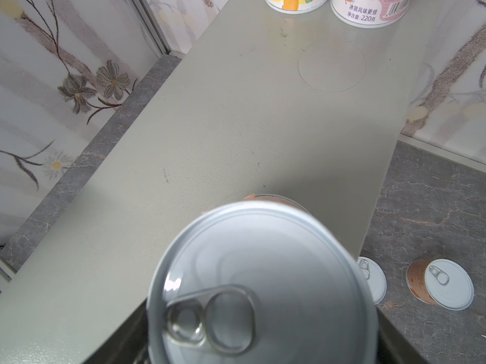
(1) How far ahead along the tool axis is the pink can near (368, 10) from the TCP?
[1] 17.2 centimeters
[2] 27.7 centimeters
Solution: 1
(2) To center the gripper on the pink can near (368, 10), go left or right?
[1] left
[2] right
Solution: 2
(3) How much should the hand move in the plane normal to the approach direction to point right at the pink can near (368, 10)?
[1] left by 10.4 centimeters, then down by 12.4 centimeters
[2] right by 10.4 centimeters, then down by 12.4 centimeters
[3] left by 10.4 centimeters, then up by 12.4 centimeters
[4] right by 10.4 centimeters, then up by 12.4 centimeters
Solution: 4
